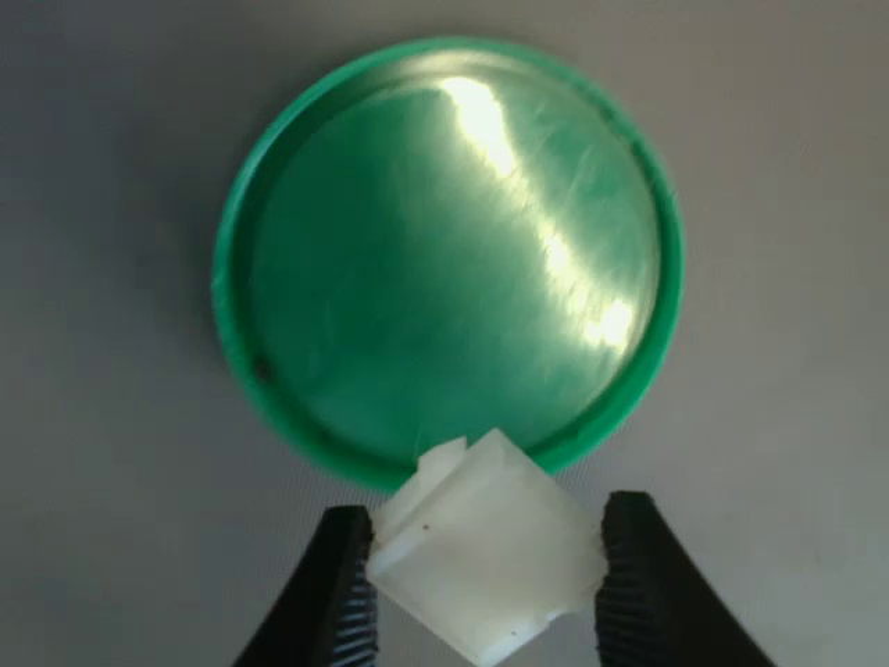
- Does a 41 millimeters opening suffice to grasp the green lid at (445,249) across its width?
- No.
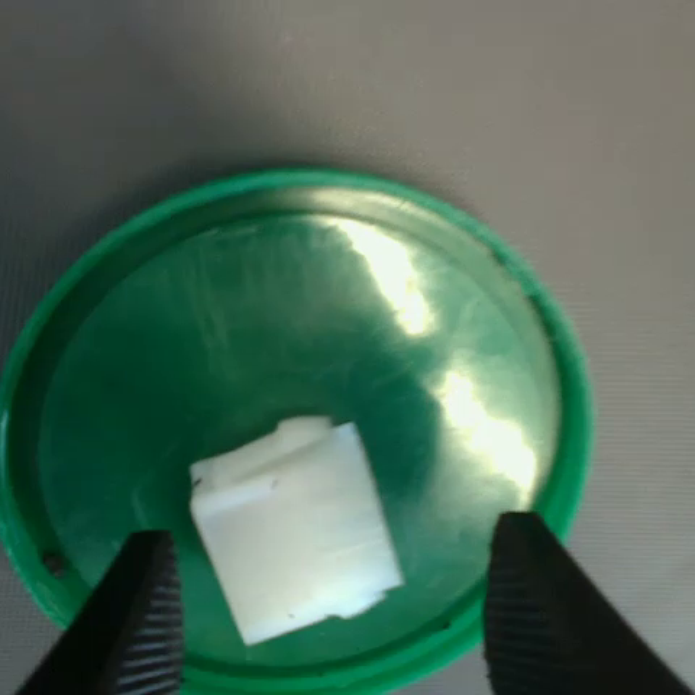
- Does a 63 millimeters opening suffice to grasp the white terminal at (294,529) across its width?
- Yes.
